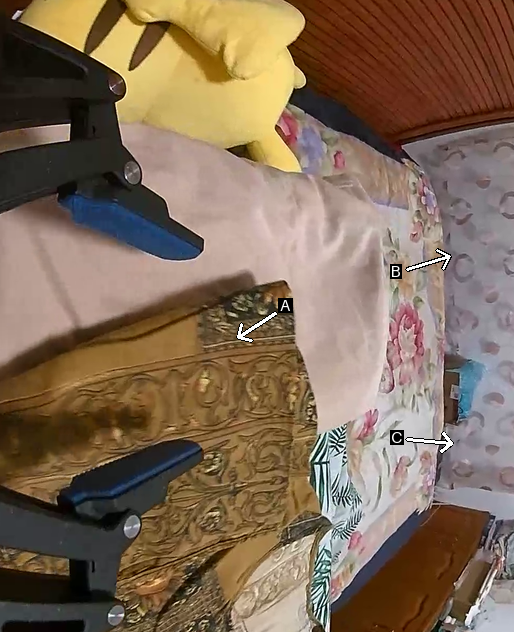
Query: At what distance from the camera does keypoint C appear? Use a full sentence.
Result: Relative to the camera, keypoint C sits at a depth of 1621 millimeters.
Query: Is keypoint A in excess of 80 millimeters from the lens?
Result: yes
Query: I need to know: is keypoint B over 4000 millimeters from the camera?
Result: no
